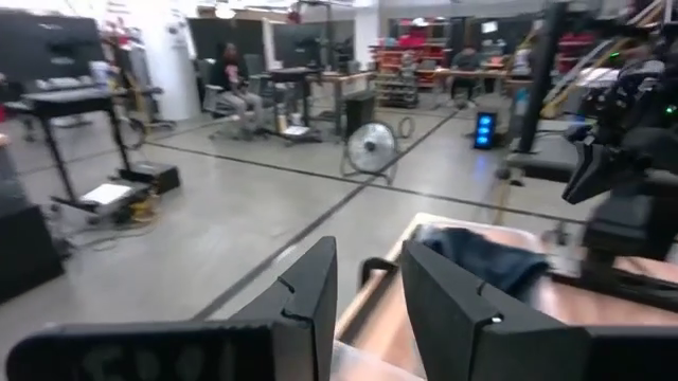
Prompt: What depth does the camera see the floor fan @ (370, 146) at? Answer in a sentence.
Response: From the lens, the floor fan @ (370, 146) is about 3.387m away.

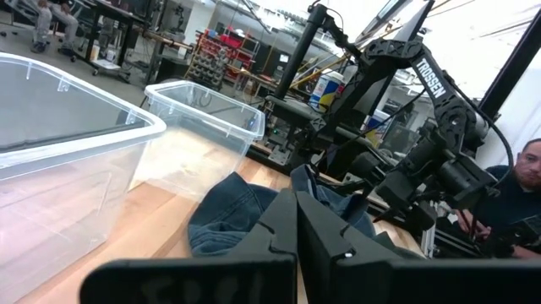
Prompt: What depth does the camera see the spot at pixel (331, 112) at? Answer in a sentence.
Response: From the lens, the spot at pixel (331, 112) is about 0.716m away.

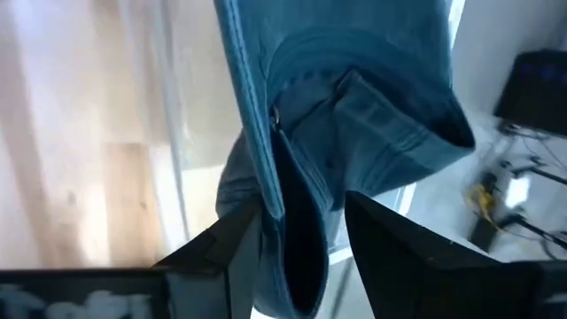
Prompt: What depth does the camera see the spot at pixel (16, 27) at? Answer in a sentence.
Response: From the lens, the spot at pixel (16, 27) is about 0.196m away.

